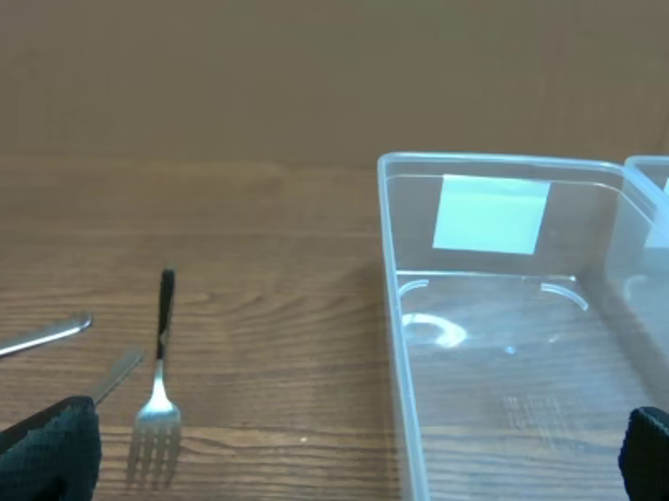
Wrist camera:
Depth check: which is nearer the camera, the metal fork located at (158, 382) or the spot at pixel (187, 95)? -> The metal fork located at (158, 382)
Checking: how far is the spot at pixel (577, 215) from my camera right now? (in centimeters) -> 40.1 cm
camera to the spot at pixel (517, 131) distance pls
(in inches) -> 23.2 in
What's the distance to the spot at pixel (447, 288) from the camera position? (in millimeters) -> 414 mm
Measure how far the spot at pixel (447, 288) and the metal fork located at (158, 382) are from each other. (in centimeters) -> 21.6 cm
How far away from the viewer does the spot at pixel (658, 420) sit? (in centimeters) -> 8.4 cm
